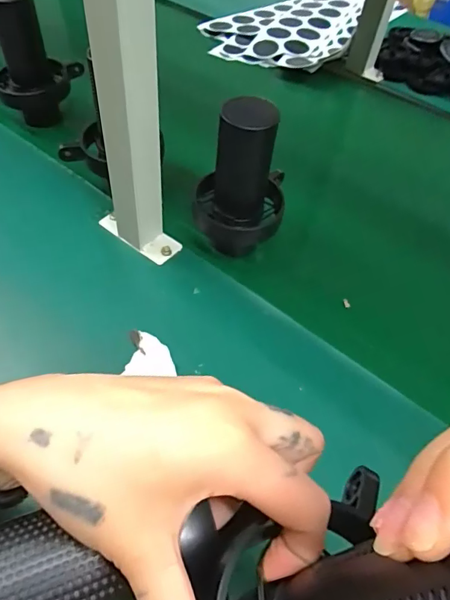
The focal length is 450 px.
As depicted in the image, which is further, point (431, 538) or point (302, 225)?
point (302, 225)

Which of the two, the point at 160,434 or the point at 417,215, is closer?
the point at 160,434

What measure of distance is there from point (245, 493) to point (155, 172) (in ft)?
1.207

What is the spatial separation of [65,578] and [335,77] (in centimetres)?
79.6

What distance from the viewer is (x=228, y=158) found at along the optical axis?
0.422 metres

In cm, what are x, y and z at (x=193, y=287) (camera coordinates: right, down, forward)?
(-3.4, -1.5, 47.8)

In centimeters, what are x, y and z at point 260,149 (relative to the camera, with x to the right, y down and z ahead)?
(3.3, -13.9, 40.8)

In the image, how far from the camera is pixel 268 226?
1.504 ft

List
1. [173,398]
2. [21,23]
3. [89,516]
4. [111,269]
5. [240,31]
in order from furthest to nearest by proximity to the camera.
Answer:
[240,31], [21,23], [111,269], [173,398], [89,516]

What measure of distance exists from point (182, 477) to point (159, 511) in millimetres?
15

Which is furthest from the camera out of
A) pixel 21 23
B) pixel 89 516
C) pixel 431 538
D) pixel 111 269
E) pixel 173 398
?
pixel 21 23

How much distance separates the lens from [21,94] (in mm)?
573

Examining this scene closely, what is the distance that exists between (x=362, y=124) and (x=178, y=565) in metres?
0.770

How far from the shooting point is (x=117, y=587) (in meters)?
0.216

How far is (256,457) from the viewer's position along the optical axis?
0.175 m

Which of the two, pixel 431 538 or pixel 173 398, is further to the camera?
pixel 173 398

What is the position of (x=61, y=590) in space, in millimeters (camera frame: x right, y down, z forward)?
(-73, 127, 206)

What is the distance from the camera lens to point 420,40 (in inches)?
30.25

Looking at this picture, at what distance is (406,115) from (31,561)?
793 mm

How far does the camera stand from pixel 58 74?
628 millimetres

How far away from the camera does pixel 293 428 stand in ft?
0.656

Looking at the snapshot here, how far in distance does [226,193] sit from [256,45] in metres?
0.473

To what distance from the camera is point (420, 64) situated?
0.744 m
